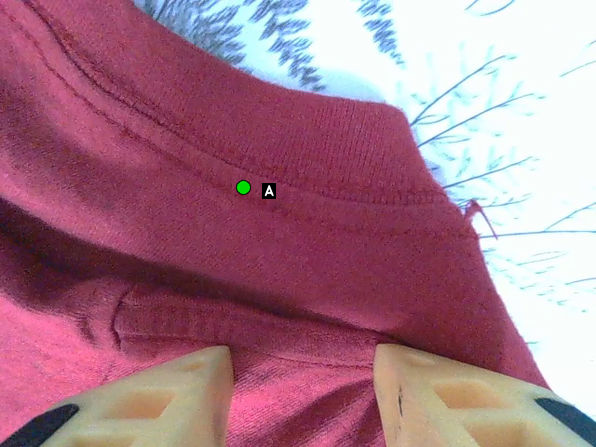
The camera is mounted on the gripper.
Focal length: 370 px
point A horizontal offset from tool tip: left: 14 millimetres
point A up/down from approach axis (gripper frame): up: 43 millimetres
